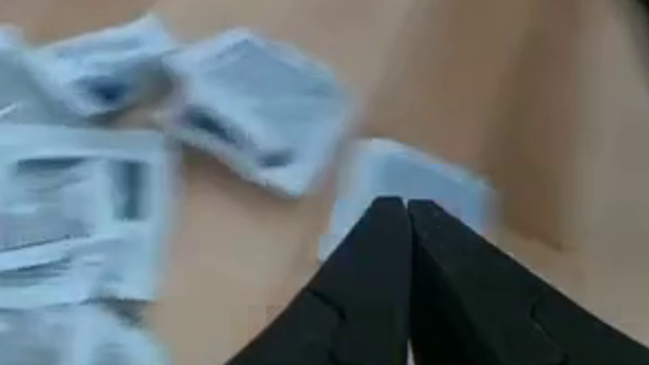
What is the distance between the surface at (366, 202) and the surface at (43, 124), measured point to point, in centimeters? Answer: roughly 10.1 centimeters
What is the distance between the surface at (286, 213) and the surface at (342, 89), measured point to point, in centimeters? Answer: roughly 5.8 centimeters
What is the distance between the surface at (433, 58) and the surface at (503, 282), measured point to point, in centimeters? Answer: roughly 21.3 centimeters
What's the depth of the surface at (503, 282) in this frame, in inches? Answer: Around 3.0 inches.
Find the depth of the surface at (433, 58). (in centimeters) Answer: Depth: 28.0 centimeters.
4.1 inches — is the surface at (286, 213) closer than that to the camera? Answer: No.
